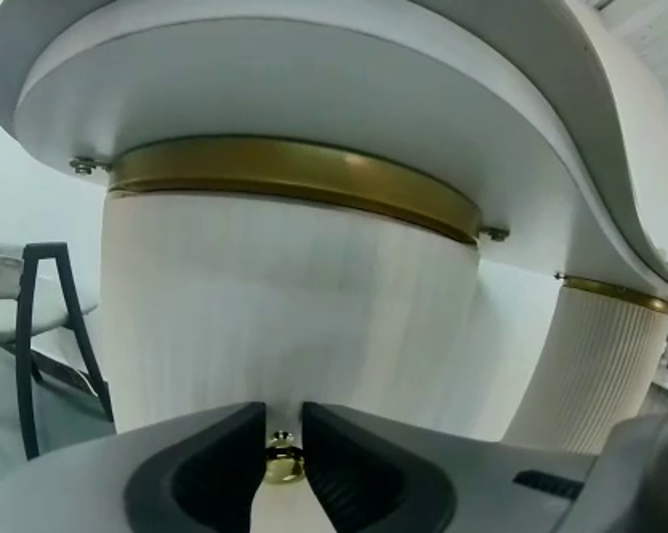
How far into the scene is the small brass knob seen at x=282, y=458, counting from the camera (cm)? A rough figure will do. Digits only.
9
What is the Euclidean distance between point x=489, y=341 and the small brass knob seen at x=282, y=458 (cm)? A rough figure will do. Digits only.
83
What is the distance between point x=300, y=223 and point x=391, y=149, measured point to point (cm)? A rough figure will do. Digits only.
5
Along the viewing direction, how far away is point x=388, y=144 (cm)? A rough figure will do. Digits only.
10
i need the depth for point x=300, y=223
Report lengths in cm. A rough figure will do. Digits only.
11
